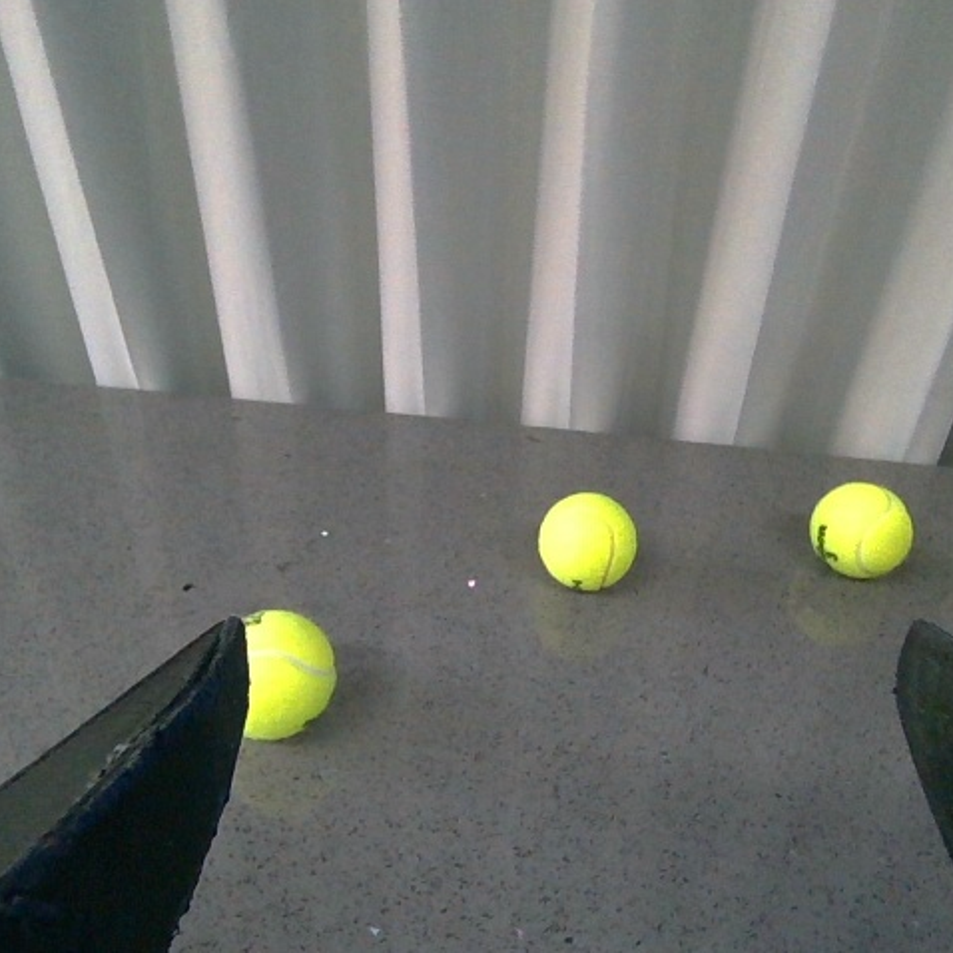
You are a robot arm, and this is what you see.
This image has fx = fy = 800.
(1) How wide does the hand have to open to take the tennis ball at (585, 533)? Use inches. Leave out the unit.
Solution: 2.6
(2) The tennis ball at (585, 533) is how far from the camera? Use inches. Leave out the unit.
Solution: 20.7
